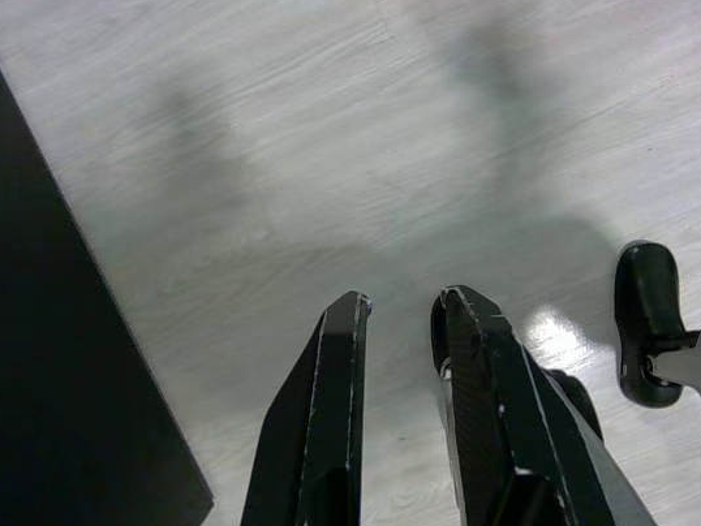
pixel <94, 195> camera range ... 0.693 metres.
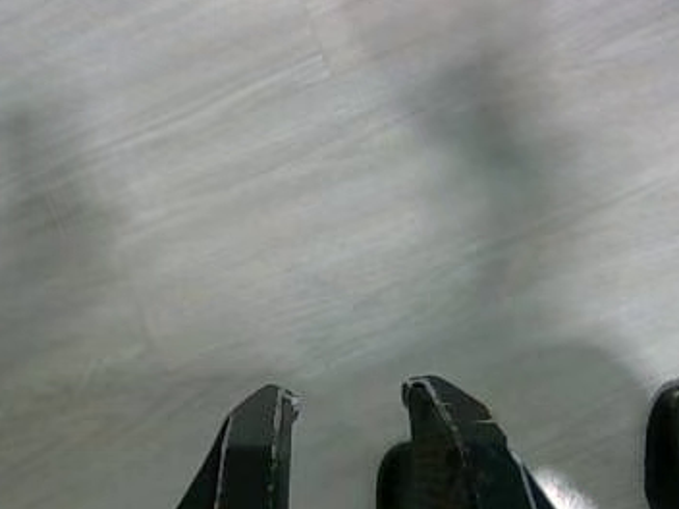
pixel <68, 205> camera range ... 0.678 metres.
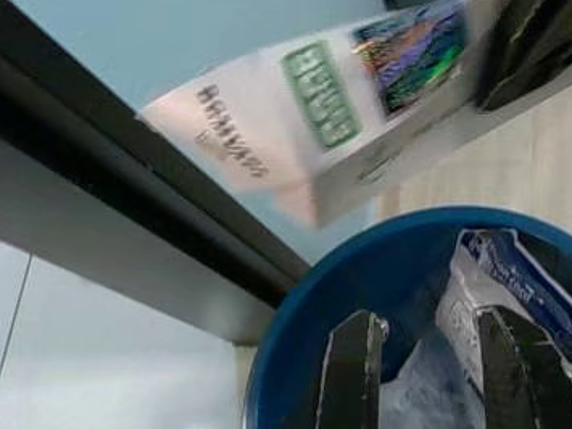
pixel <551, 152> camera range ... 0.777 metres.
